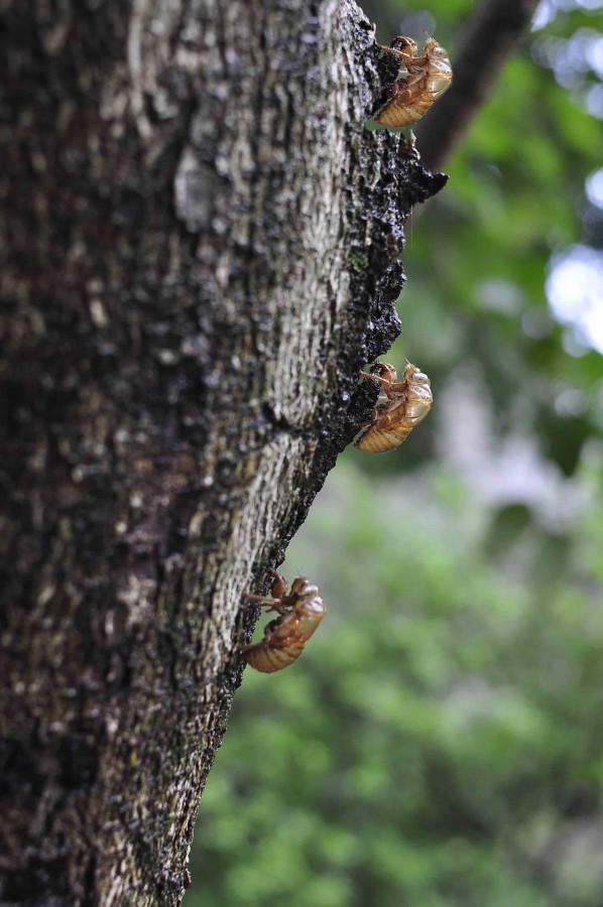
<question>How much distance separates the camera from the amber colored shell at column 397, row 409, in inches? A rough figure will do.</question>
<answer>16 inches.</answer>
<question>I'd like the real length of the amber colored shell at column 397, row 409, please. I need it in inches. A rough figure will do.</question>
<answer>1 inch.</answer>
